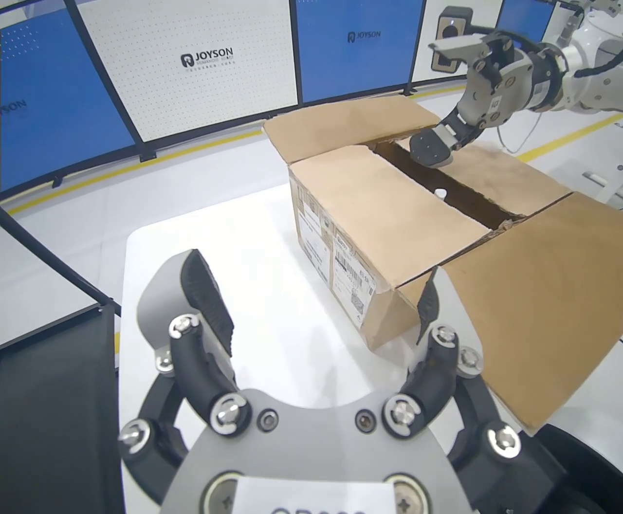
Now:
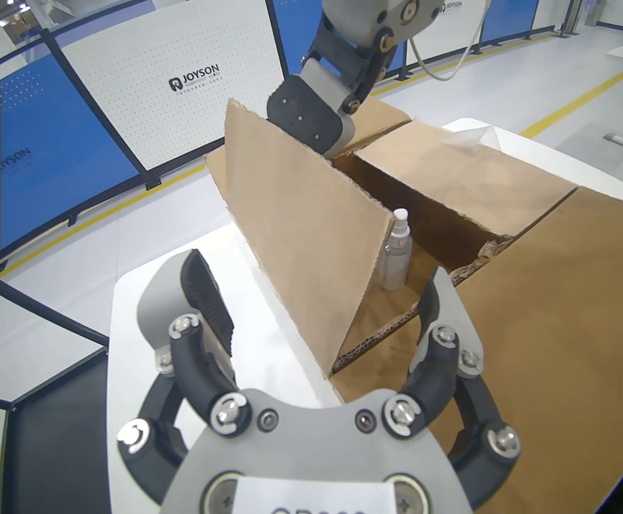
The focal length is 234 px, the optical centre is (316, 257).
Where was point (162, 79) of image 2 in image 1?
[174, 53]
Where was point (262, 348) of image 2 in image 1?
[279, 303]
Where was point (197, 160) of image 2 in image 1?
[197, 139]
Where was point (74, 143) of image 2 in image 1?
[73, 102]
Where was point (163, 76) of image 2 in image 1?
[176, 50]
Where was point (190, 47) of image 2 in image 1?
[208, 27]
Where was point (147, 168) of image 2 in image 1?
[144, 140]
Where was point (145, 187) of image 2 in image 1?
[139, 158]
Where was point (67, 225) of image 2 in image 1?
[51, 186]
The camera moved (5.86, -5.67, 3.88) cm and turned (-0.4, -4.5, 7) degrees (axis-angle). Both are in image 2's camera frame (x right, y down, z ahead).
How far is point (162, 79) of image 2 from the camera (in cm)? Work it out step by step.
Same point in image 1: (174, 53)
Lens distortion: too large to triangulate
Depth by eye: about 165.9 cm
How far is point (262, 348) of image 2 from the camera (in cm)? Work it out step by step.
Same point in image 1: (279, 303)
Lens distortion: small
Without the rotation = (279, 303) rotated by (0.4, 4.5, -7) degrees = (303, 304)
Parallax in y = 304 - 348 = -44 px
Pixels from centre = 304 - 257 = 47 px
Depth = (focal length * move down - pixels from centre * move ahead) / parallax = (234 * (-5.67) - 47 * 3.88) / (-44) = (-1326.78 - 182.36) / (-44) = -1509.14 / (-44) = 34.3 cm
